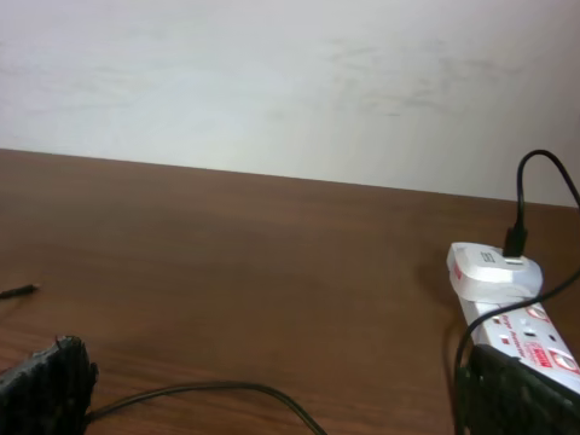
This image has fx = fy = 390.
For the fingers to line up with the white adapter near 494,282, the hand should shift 18.1 centimetres to the right.
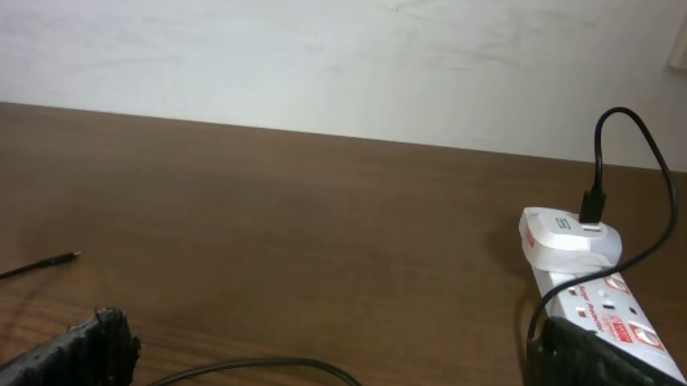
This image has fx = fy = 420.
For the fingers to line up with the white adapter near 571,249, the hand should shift 18.3 centimetres to the right.
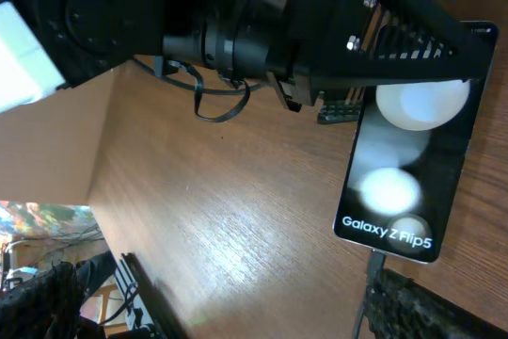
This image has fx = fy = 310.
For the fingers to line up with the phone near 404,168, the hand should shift 11.9 centimetres to the right.
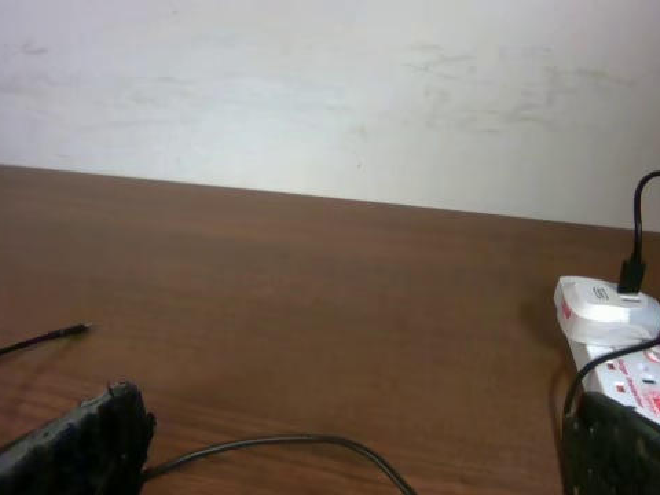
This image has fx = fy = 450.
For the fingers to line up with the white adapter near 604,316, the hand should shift 17.9 centimetres to the right.
